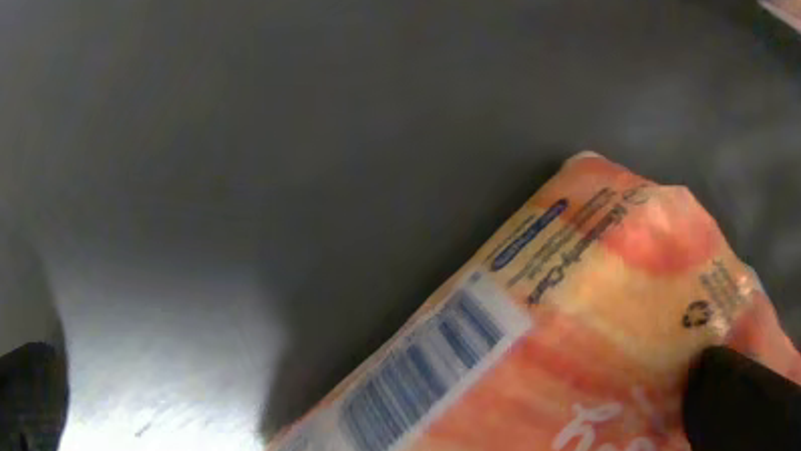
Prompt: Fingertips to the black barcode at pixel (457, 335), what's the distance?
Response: Roughly 1.6 cm.

